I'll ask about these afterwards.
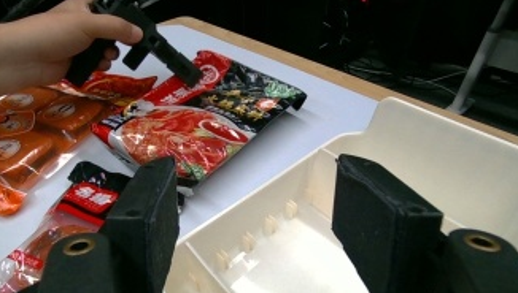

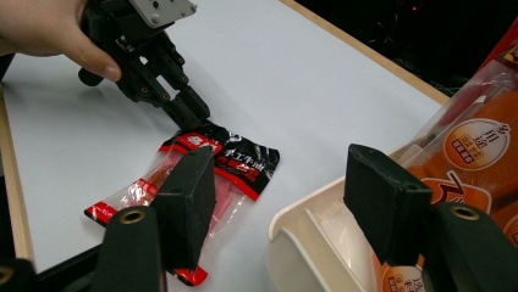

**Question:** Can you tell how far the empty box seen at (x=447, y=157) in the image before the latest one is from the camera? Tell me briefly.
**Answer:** Close to 27.0 cm.

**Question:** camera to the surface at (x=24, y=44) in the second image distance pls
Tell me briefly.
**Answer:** Roughly 22.3 cm.

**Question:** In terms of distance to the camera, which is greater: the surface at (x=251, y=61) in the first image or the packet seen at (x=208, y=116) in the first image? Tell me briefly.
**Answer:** It would be the surface at (x=251, y=61) in the first image.

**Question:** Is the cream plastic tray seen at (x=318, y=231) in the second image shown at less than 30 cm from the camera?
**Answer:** yes

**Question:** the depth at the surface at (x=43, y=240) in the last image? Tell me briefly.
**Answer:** Somewhere near 20.4 cm.

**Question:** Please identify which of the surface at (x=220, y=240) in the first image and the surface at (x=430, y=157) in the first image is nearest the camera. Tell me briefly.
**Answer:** The surface at (x=220, y=240) in the first image, I think.

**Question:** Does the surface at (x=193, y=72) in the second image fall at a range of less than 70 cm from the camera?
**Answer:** yes

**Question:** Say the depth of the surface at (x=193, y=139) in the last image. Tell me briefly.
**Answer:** The surface at (x=193, y=139) in the last image sits about 27.6 cm away.

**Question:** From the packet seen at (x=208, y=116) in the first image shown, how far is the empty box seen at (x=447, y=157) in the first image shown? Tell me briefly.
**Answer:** roughly 21.9 cm

